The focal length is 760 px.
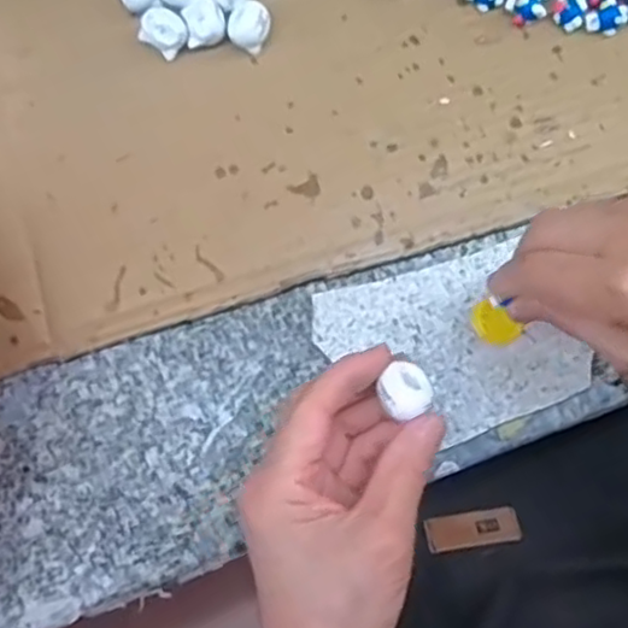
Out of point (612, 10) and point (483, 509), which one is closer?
point (612, 10)

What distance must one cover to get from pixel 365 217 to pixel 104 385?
0.159 meters

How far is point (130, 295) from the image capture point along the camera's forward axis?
1.283ft

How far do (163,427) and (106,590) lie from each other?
0.079 meters

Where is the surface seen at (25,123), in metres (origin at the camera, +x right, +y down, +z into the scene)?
(-0.159, -0.105, 0.419)

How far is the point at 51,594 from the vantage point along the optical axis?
1.203 feet

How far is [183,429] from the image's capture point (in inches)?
15.08

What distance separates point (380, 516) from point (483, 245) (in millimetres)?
168

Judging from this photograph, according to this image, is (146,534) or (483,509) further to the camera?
(483,509)

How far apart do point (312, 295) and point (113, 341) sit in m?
0.103

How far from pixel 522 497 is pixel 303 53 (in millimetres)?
312

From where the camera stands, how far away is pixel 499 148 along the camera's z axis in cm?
40.6

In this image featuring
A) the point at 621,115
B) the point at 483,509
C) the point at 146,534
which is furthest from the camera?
the point at 483,509

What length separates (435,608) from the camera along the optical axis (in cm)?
44.9

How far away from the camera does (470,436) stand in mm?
370

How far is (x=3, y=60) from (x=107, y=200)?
0.357 ft

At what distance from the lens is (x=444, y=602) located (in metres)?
0.452

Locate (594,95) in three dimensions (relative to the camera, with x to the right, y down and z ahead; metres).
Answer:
(0.156, -0.121, 0.415)

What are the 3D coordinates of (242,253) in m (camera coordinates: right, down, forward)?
(-0.037, -0.031, 0.395)

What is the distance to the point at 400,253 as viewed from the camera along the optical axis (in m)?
0.391

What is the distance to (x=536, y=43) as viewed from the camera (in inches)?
16.61

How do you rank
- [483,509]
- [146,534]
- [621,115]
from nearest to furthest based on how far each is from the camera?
1. [146,534]
2. [621,115]
3. [483,509]
